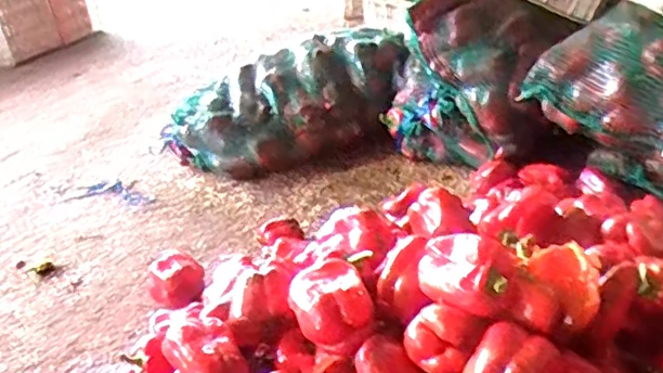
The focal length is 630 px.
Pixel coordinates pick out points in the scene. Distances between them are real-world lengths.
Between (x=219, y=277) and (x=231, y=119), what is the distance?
0.560m

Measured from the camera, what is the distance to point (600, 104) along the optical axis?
126.7 cm

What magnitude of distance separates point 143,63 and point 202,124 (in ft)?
2.737

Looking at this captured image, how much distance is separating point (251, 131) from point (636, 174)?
923mm

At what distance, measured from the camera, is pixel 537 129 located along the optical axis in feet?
4.717

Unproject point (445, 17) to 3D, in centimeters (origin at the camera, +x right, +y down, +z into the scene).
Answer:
(26.3, -38.8, 144.4)

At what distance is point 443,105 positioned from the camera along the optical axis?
153.2 centimetres

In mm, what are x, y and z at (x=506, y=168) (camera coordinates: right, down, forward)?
(415, -42, 1487)

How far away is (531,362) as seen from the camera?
66.9 cm

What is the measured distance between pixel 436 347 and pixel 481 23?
1063 mm

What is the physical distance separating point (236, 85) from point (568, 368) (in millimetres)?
1236

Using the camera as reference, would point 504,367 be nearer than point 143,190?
Yes

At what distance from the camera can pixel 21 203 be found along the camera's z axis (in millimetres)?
1705

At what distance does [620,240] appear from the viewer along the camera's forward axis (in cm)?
89.1

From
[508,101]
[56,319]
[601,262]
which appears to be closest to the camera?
[601,262]

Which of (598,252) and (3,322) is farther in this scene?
(3,322)

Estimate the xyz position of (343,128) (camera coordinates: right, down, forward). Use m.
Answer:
(0.033, -0.156, 1.682)

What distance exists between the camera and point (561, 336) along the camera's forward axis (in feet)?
2.402

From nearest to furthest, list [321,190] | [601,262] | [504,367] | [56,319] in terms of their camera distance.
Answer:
[504,367]
[601,262]
[56,319]
[321,190]

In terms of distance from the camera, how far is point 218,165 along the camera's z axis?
5.437 feet

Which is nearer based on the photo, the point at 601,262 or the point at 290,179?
the point at 601,262

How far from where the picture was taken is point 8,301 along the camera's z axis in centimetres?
133.0

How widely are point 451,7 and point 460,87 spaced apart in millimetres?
190
